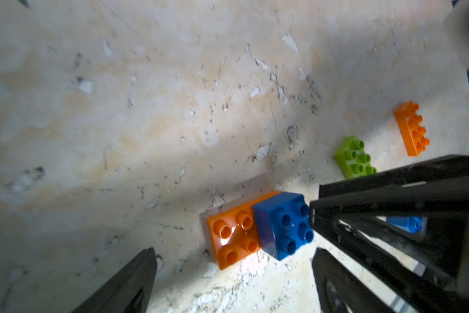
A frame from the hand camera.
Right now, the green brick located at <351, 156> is 5.7 inches from the gripper tips.
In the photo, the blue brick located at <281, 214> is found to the right of the gripper.
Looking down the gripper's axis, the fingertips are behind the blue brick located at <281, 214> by 0.8 inches.
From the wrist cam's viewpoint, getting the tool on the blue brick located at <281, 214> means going up.
